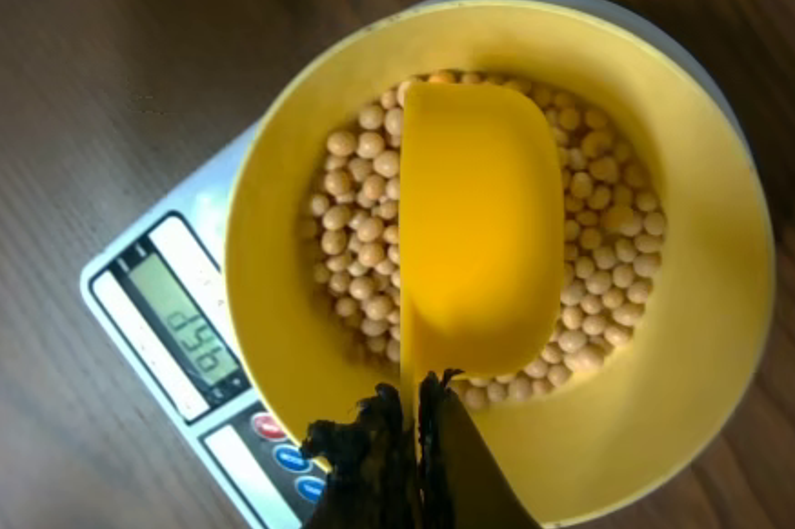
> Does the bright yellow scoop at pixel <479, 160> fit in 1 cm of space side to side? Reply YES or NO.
NO
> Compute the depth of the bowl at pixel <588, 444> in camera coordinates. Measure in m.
0.148 m
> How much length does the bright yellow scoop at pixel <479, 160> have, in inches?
2.2 in
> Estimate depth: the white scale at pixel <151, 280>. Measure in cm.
21.5 cm
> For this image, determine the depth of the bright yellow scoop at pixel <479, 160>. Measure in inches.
4.4 in
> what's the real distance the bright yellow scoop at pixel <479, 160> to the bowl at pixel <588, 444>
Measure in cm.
8.3 cm
